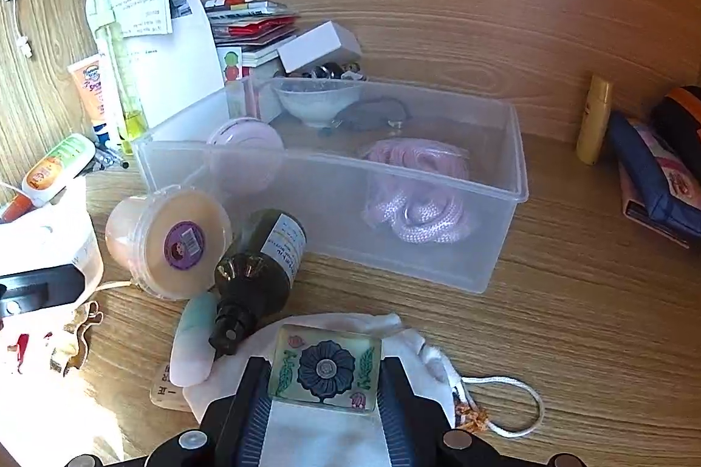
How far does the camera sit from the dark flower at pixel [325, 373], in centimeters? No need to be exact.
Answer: Estimated at 11 cm.
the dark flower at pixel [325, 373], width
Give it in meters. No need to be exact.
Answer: Roughly 0.02 m.
